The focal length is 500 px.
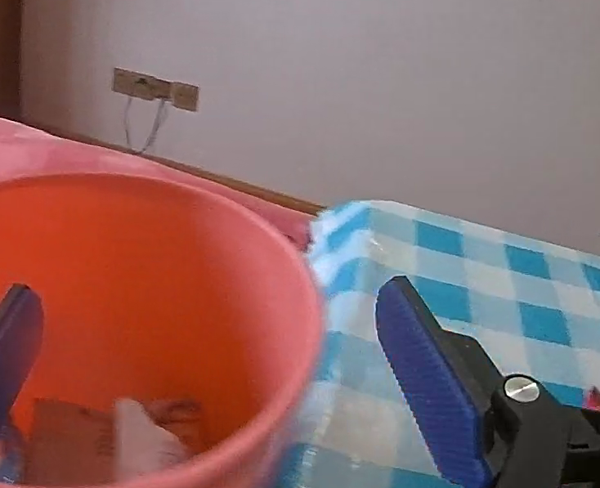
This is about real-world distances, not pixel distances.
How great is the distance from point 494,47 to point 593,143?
1.496 feet

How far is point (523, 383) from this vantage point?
0.083 m

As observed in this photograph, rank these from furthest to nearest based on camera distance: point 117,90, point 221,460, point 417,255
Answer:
1. point 117,90
2. point 417,255
3. point 221,460

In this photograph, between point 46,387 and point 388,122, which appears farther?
point 388,122

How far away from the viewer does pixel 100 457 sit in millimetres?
299

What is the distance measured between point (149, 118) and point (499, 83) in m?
1.216

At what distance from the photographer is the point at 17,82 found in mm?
1765

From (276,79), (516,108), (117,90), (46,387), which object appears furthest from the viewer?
(117,90)

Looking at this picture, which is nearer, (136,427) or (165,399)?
(136,427)

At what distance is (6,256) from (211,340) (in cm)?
13.2

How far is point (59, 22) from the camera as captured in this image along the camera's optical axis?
1.613m

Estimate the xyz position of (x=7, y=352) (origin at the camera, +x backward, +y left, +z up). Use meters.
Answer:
(-0.089, 0.058, -0.025)

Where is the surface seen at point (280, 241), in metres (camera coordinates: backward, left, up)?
(-0.248, 0.009, 0.001)

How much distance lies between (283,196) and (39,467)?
1.495m

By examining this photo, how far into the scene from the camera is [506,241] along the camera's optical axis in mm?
576

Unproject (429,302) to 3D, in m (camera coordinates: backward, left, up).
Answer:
(-0.454, -0.120, -0.056)

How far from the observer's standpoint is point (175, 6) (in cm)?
149.6

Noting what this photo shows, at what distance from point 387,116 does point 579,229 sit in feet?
2.593

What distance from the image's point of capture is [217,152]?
5.651 ft

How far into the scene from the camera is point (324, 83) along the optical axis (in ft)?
4.987

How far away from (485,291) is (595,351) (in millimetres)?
135

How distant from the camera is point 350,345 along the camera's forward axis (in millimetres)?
386
